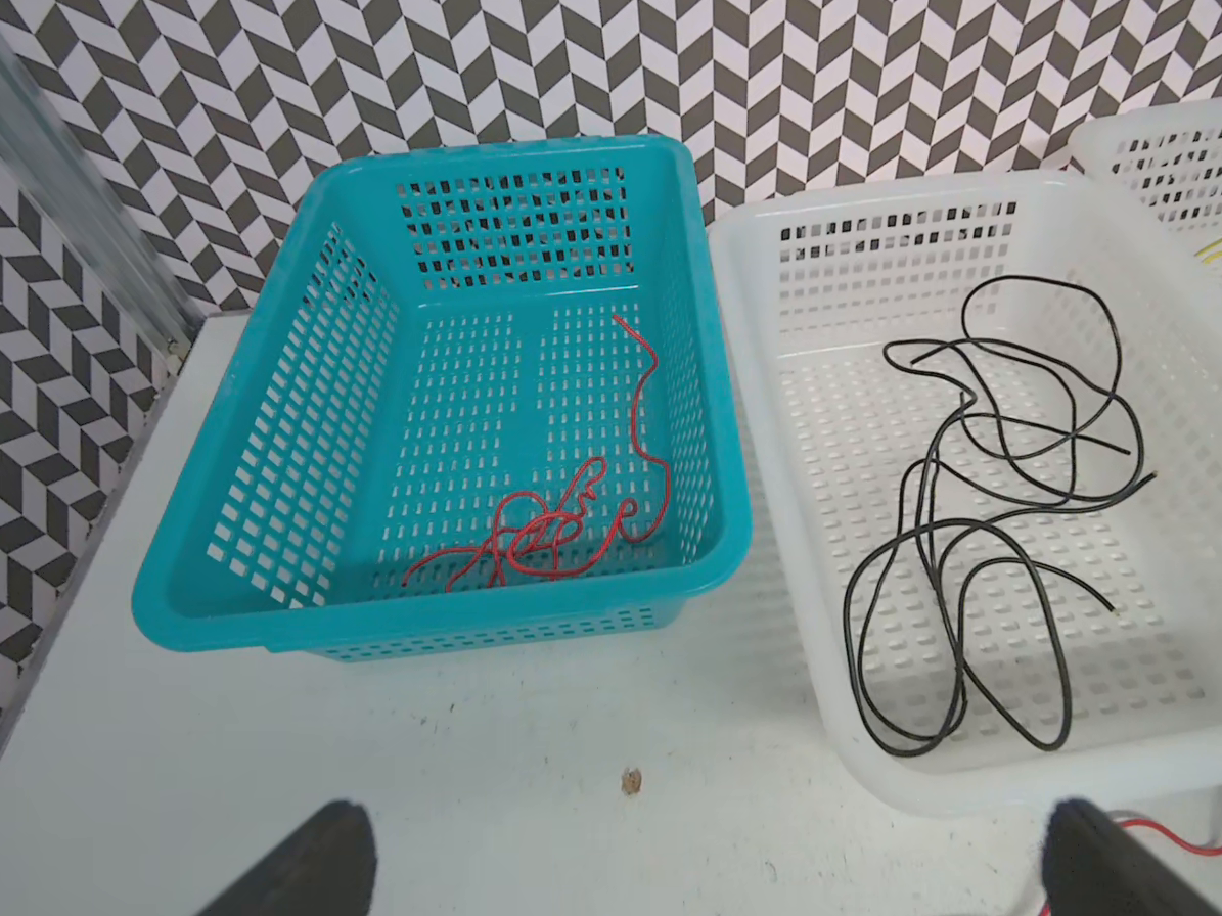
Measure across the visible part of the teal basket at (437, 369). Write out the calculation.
Real size ≈ 26.5 cm
Edges: (205, 425), (728, 369)
Size in the image = √((728 - 205)² + (425 - 369)²) = 526 px
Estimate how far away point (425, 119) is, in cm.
50.4
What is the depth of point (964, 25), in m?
0.503
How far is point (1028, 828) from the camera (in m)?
0.327
